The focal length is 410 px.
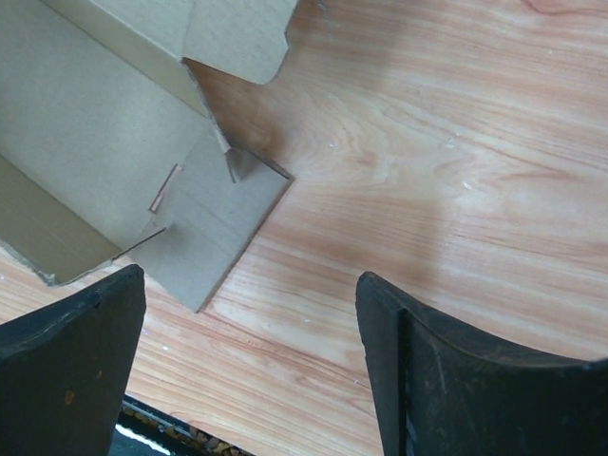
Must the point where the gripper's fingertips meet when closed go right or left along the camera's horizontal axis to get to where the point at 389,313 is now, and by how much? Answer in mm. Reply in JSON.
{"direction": "right", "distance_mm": 42}

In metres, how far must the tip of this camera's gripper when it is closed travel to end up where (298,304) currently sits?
0.066

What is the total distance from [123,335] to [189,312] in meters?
0.100

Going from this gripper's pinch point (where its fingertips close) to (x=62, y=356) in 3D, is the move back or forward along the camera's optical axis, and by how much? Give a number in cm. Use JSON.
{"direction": "back", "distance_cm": 6.4}

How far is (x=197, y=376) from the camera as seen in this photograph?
0.735 feet

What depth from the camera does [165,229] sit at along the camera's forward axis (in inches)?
8.49

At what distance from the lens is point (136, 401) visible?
0.783ft

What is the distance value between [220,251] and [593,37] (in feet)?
0.612

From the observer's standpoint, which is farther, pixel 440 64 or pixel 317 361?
pixel 317 361

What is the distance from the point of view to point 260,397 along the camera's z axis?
0.219m

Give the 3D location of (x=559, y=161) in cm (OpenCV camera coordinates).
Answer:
(10.7, -2.8, 18.1)

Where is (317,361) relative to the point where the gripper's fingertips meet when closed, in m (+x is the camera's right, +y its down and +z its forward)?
(0.027, 0.051, 0.063)

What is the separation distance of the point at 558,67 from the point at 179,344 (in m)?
0.223

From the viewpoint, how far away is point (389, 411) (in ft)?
0.355

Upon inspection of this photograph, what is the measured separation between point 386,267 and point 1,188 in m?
0.206

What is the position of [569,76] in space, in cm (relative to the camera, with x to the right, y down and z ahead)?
(10.8, -6.2, 17.7)

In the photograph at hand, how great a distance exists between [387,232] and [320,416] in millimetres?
103

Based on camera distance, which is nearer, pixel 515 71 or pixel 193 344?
pixel 515 71

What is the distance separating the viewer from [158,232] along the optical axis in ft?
0.706

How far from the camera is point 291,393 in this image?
0.707 feet

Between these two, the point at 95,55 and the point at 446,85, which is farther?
the point at 95,55

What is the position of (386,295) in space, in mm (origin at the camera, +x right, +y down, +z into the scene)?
(22, 18, 112)

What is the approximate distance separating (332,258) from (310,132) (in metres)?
0.062

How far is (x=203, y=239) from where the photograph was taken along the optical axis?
0.698ft

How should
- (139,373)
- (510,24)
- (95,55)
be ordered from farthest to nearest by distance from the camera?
1. (139,373)
2. (95,55)
3. (510,24)

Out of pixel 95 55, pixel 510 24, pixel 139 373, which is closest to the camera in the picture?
pixel 510 24

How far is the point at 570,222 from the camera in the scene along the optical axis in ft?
0.602
